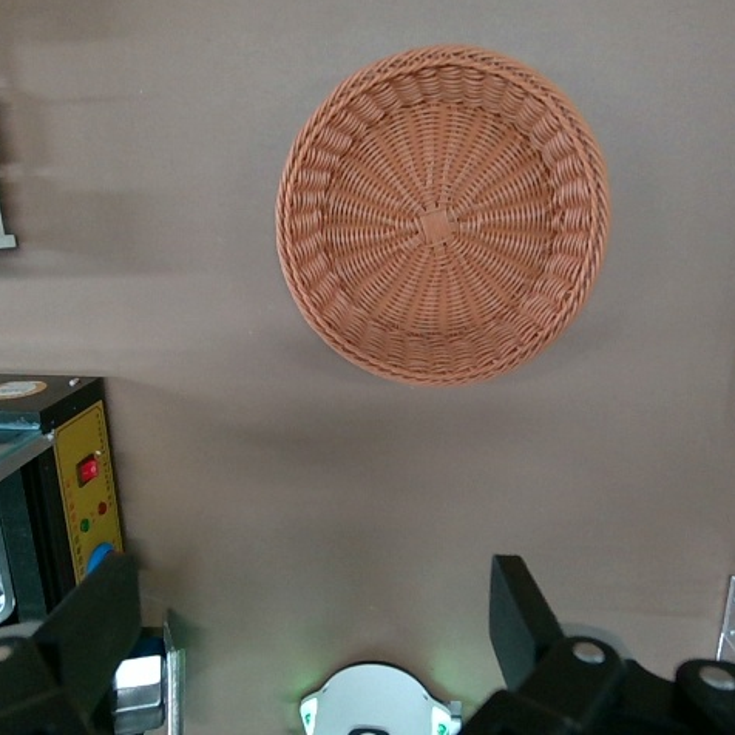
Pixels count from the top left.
| the round reddish-brown basket @ x=443, y=206_width | 29.0 centimeters |
